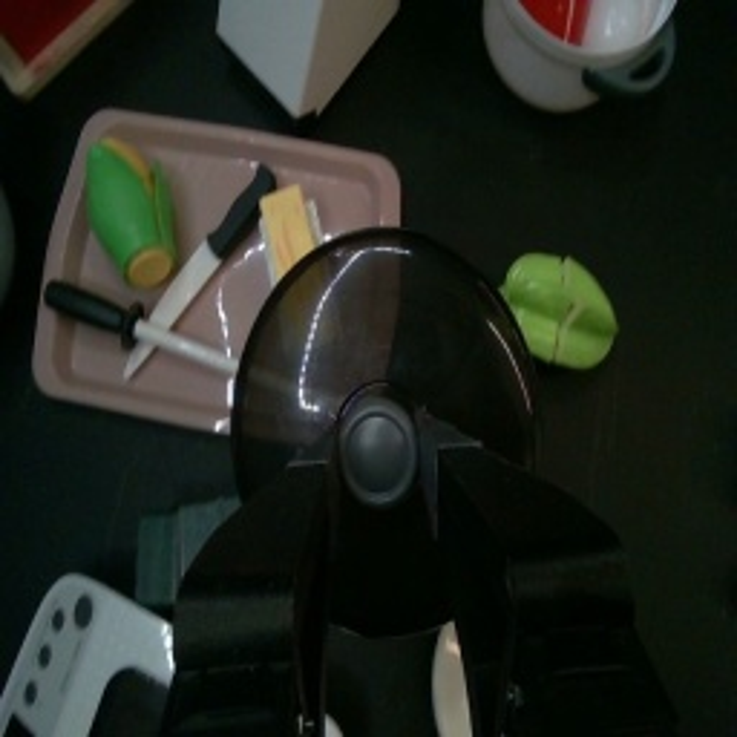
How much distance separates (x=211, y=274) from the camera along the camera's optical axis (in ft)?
0.943

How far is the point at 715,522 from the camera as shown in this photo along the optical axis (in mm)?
278

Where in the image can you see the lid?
[384, 361]

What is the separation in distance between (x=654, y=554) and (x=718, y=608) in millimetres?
43

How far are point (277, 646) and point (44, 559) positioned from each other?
0.296 m

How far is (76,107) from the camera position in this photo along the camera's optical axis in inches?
12.31

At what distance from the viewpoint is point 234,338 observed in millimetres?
284

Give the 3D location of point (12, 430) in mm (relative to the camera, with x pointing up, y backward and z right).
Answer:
(-29, -296, -236)

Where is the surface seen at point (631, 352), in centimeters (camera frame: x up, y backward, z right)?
(0.9, -29.0, 17.0)

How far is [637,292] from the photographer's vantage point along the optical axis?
0.295m

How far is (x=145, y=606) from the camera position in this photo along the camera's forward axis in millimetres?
254

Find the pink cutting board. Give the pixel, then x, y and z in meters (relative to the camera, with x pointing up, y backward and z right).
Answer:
(231, 151), at (0.110, -0.297, -0.091)

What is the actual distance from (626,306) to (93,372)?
0.347 metres

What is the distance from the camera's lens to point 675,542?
27.6 centimetres

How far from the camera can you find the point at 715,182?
0.305 metres

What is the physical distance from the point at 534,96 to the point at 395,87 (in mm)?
93
